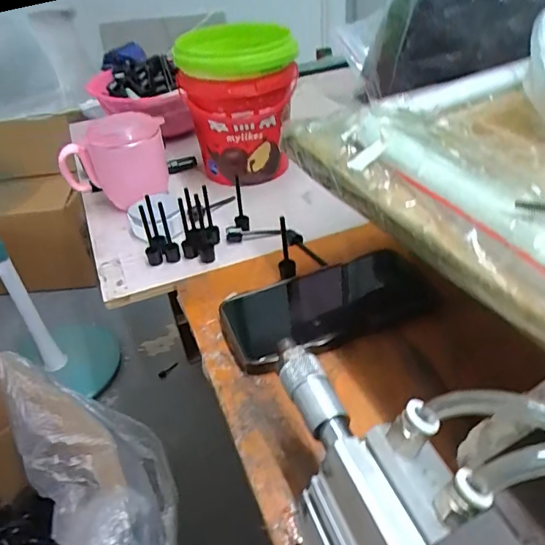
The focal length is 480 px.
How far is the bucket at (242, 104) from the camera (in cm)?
56.3
